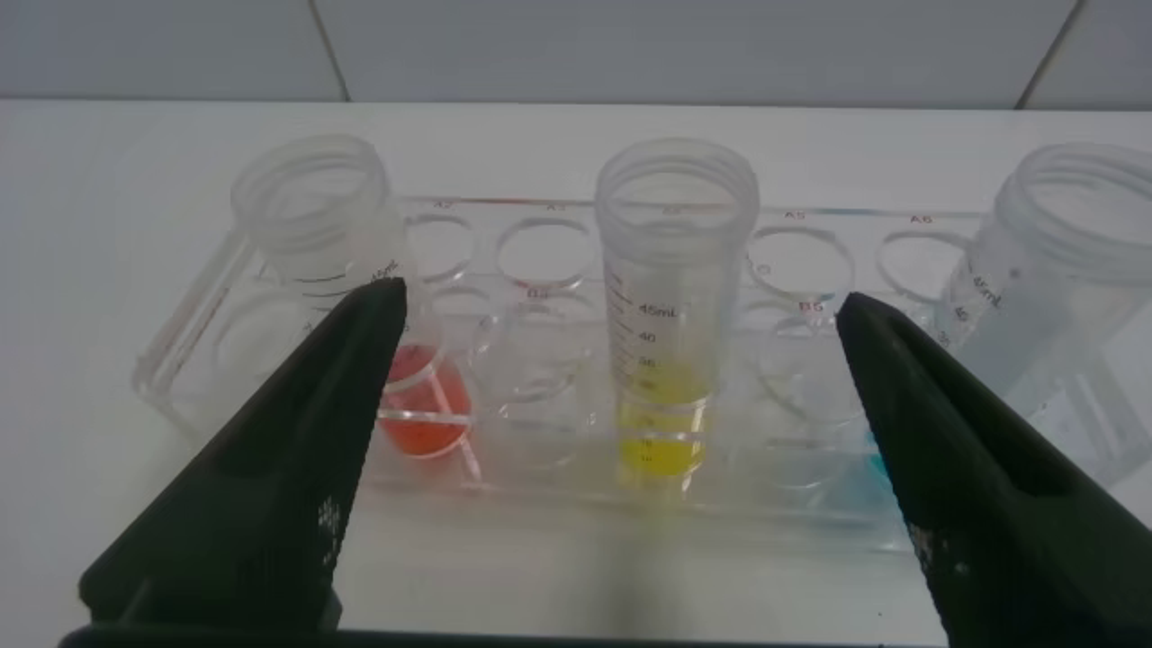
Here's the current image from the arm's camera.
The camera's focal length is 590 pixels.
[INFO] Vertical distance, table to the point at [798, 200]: 0.0 cm.
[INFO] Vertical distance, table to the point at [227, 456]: 12.6 cm.
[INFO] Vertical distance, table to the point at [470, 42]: 3.8 cm.
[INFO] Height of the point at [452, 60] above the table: 2.8 cm.
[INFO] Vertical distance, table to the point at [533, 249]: 7.3 cm.
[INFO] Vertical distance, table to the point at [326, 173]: 12.0 cm.
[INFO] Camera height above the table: 19.3 cm.
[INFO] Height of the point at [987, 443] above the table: 11.6 cm.
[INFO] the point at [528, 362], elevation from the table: 5.1 cm.
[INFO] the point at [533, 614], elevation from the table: 0.0 cm.
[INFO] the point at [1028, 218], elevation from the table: 12.0 cm.
